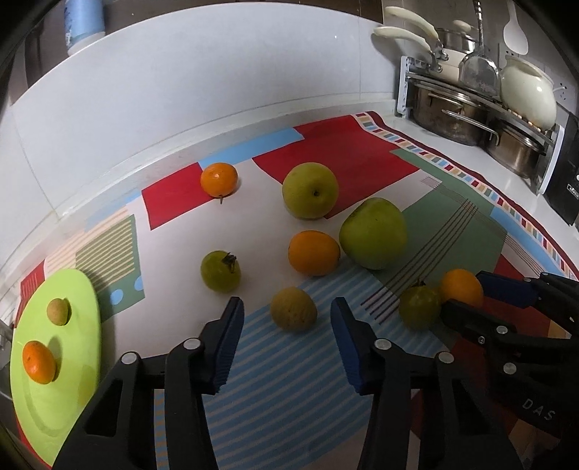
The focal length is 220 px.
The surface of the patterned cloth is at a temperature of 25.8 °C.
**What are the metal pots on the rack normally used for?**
Cooking food

**What is the distance between the spot at pixel (205, 282) and the spot at pixel (442, 158), measured point to point? Report lengths in centimeters.**
~38.0 cm

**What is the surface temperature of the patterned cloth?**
The surface of the patterned cloth is at 25.8 °C.

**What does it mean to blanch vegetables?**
Boil briefly, then cool in ice water

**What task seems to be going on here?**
Fruit seems to be being sorted or moved between the cloth and a plate.

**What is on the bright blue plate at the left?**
The plate is green; it holds two small fruits.

**Work out how far the small yellowish fruit at (293, 309) is from the white wall at (217, 90). Report lengths in centimeters.**
~30.0 cm

